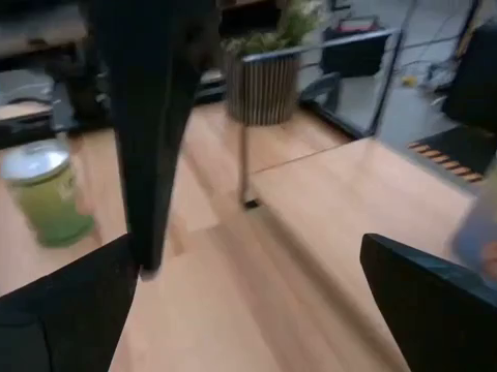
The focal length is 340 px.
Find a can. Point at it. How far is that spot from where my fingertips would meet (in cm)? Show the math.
Where the fingertips would meet: pixel (257, 244), depth ≈ 10.9 cm
Can: pixel (36, 166), depth ≈ 32.0 cm
Forward = object depth - fingertip depth = 32.0 - 10.9 = 21.1 cm
Right of the fingertips ≈ -19.2 cm
Down from the fingertips ≈ -3.9 cm
Total distance = √(forward² + right² + down²) = √(21.1² + (-19.2)² + (-3.9)²) = 28.8 cm
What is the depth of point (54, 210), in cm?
34.2
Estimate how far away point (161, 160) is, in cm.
9.6
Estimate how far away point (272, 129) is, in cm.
56.0
